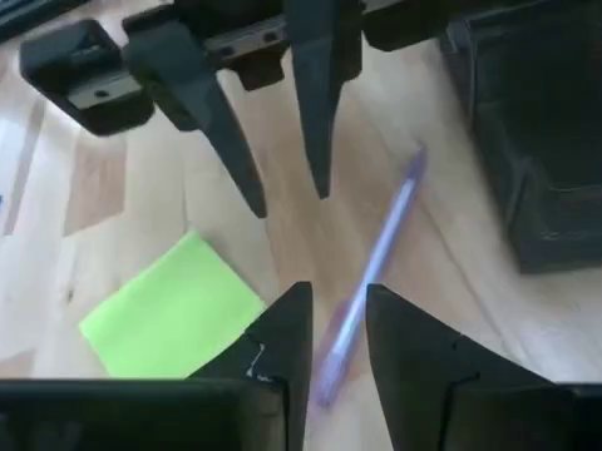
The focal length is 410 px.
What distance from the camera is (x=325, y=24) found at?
15.5 cm

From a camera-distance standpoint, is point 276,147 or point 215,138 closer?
point 215,138

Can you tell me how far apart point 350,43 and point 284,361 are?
0.499 feet

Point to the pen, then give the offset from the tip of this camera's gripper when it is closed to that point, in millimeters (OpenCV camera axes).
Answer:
(381, 256), offset (26, -5, 77)

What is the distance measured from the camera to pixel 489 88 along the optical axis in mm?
208

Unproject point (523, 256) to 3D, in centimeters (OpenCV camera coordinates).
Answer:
(8.6, 1.2, 15.7)

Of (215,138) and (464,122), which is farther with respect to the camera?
(464,122)

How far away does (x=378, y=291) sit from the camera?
0.100 m

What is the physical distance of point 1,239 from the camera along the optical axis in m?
0.284

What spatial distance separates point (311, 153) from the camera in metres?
0.152

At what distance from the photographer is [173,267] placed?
0.214m

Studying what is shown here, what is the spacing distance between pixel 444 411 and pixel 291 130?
216 millimetres

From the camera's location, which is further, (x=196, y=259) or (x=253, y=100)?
(x=253, y=100)

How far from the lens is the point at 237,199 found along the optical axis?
236 mm

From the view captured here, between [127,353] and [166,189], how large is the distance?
4.21 inches

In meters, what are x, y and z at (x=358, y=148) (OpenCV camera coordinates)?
(0.032, -0.043, 0.231)

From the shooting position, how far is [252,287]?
0.652 feet

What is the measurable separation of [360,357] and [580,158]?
0.133 metres
